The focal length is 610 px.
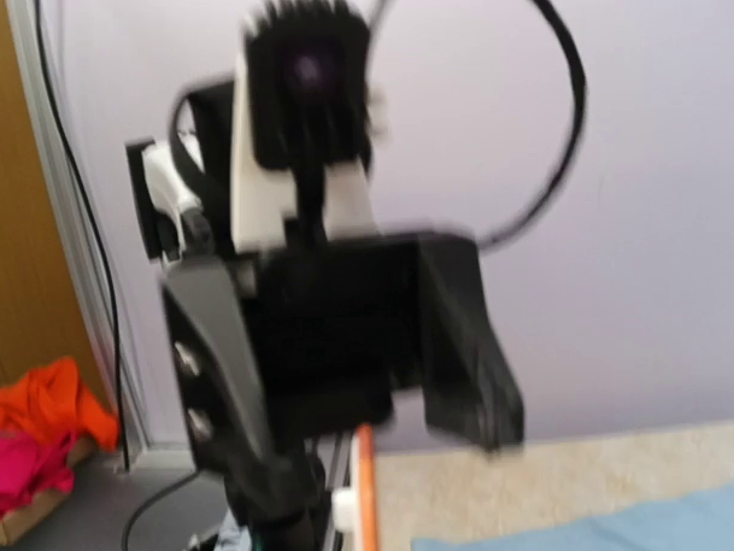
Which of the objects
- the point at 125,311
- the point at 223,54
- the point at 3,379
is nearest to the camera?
the point at 223,54

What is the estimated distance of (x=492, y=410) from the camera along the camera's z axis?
0.150m

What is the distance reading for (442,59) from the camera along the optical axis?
2.035 ft

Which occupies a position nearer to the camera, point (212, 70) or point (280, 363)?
point (280, 363)

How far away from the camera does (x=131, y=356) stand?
77.7 cm

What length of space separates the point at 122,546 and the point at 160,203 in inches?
15.30

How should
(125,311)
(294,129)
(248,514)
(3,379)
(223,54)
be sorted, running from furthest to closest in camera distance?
(3,379) > (125,311) > (223,54) > (248,514) > (294,129)

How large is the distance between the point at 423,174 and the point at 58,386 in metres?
0.577

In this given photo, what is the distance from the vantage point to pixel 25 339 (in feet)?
4.870

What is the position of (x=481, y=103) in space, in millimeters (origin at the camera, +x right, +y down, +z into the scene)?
(121, -182, 634)

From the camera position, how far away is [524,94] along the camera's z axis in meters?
0.626

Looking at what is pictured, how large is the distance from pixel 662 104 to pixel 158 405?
2.393 ft

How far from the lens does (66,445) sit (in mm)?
710

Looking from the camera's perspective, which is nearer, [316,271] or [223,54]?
[316,271]

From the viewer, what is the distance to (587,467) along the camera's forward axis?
0.665 m

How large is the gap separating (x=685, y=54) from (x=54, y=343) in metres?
1.503

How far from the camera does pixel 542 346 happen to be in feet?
2.404

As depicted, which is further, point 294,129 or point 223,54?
point 223,54

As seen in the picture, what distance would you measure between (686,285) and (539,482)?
0.957ft

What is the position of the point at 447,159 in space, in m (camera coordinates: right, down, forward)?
(0.088, -0.126, 0.660)

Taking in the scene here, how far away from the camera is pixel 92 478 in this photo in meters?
0.743

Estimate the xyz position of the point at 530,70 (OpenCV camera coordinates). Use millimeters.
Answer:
(172, -214, 616)

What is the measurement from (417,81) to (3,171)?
45.21 inches
